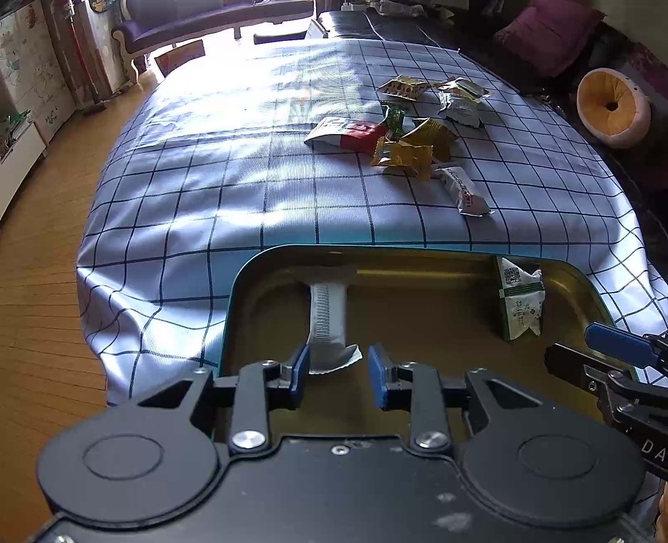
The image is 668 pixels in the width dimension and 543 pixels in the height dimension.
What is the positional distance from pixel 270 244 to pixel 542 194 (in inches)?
10.92

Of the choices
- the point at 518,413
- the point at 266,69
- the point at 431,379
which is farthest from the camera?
the point at 266,69

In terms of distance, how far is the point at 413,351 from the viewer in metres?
0.205

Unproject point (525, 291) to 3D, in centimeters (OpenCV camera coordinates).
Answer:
(14.0, 1.3, 21.1)

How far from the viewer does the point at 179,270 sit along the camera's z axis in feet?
0.701

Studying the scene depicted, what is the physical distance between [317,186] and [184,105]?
247 millimetres

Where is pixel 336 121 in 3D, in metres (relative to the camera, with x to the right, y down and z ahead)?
(-0.007, -0.159, 0.298)

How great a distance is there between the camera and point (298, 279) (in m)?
0.213

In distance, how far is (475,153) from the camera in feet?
0.972

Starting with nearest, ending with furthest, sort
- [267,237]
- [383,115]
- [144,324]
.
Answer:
[144,324]
[267,237]
[383,115]

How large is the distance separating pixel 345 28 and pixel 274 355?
1.759m

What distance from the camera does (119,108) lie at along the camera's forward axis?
1.599 meters

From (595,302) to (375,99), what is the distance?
0.331m

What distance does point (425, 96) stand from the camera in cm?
34.8

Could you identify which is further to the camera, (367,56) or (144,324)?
(367,56)

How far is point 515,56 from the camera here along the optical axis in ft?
3.970

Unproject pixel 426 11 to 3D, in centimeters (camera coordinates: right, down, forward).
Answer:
(52.0, -163.0, 136.8)

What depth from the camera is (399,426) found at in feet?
0.575

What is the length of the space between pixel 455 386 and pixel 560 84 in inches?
71.13

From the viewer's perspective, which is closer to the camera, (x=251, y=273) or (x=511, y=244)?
(x=251, y=273)

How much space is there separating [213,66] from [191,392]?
1.659 ft

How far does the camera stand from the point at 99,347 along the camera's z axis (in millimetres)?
168
